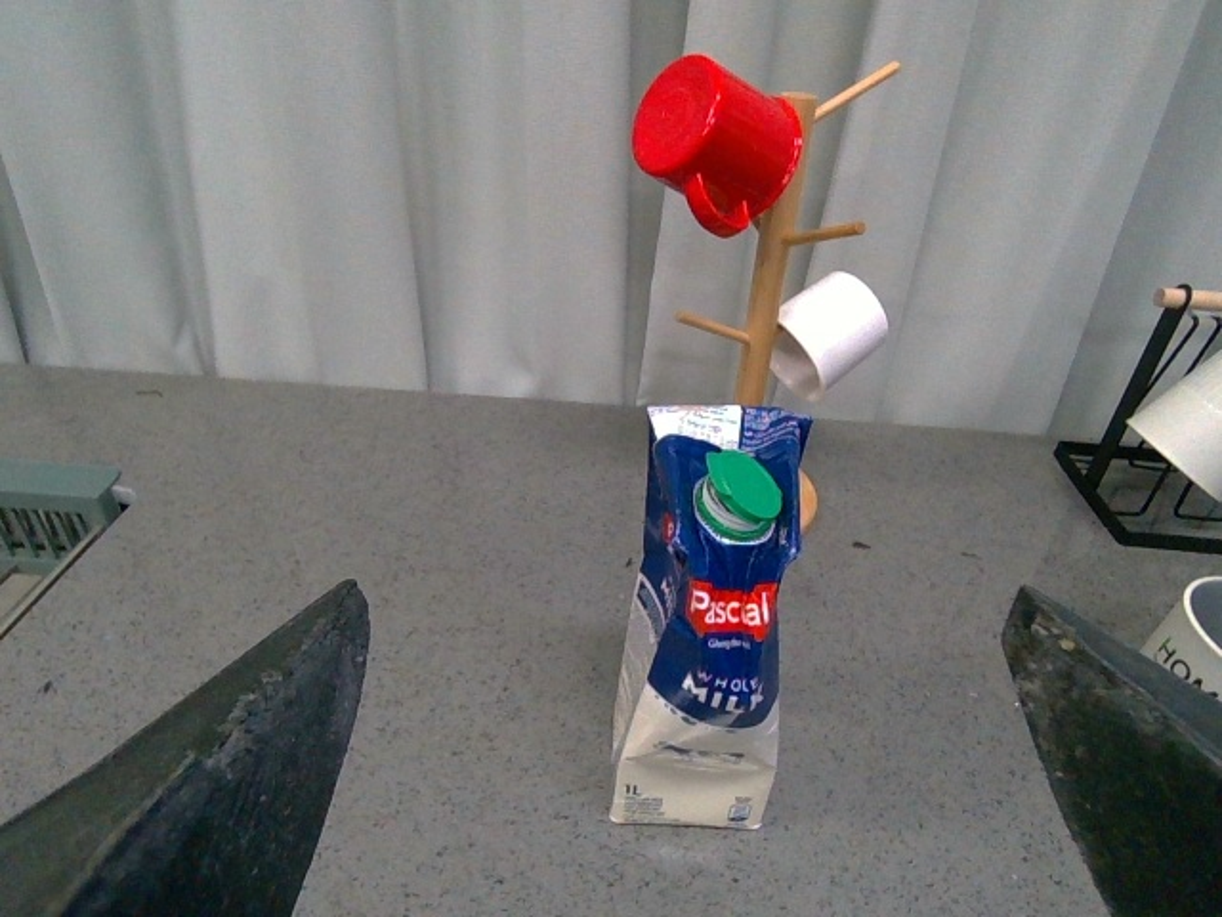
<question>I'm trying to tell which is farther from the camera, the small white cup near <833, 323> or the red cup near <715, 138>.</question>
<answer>The small white cup</answer>
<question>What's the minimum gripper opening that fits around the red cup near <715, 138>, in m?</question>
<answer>Around 0.092 m</answer>
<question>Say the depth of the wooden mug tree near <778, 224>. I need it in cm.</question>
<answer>Around 46.8 cm</answer>
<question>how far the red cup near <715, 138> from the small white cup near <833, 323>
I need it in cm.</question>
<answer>Around 17.0 cm</answer>
